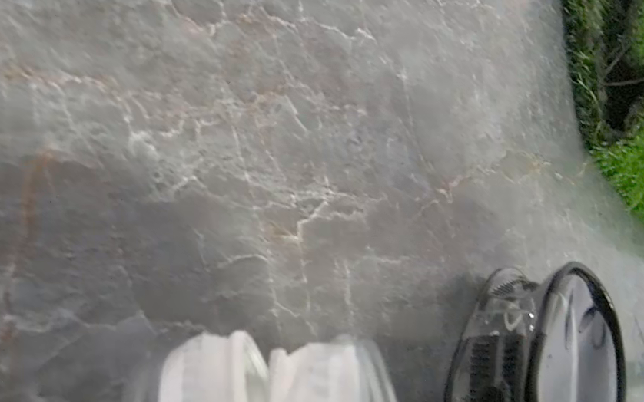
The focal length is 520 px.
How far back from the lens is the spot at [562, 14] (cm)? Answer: ~45 cm
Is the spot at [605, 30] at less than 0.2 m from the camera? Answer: No
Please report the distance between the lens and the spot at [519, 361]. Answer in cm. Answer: ~19 cm
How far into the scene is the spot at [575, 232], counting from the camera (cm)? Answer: ~39 cm
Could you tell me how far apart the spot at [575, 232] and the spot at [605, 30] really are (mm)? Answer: ~175 mm
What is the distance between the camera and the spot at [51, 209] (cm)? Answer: ~10 cm
